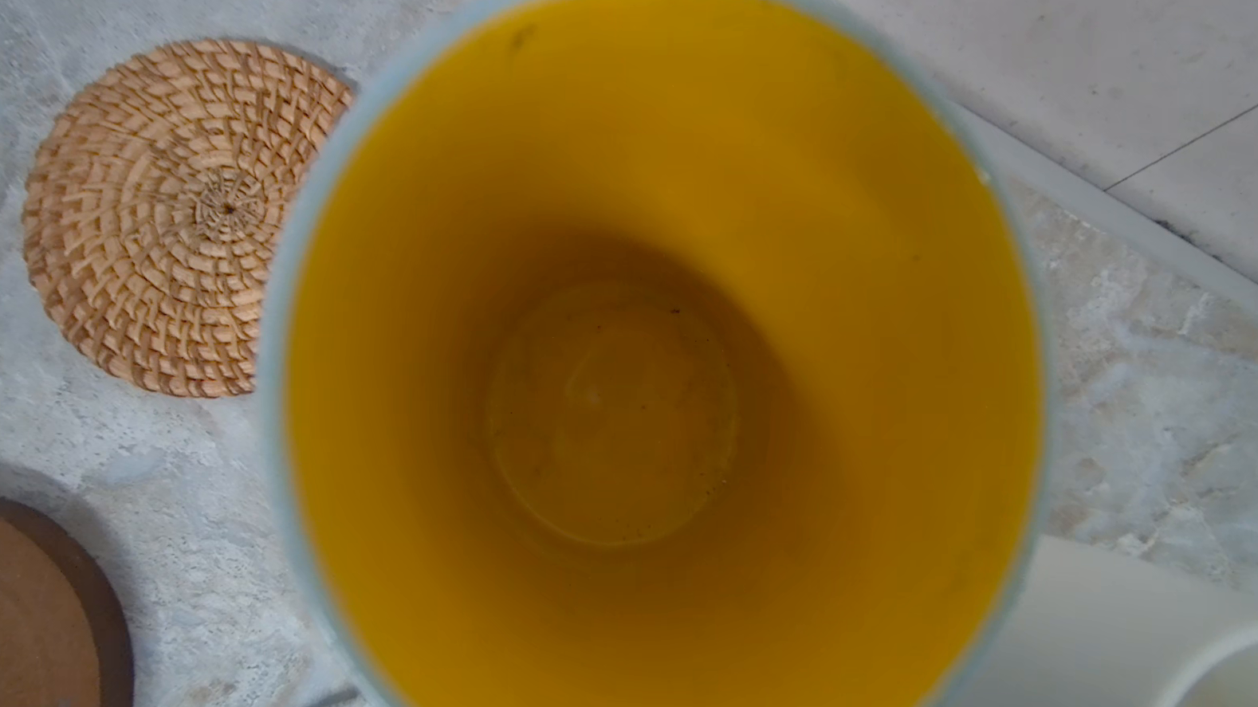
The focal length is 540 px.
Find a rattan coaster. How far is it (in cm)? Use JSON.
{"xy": [175, 155], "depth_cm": 16.7}
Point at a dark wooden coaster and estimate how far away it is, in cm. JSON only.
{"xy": [16, 640], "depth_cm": 14.2}
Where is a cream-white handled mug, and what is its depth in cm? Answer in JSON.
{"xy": [1158, 706], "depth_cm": 8.9}
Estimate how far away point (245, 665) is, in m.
0.158
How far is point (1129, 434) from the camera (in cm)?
20.4
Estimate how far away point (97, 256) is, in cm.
16.1
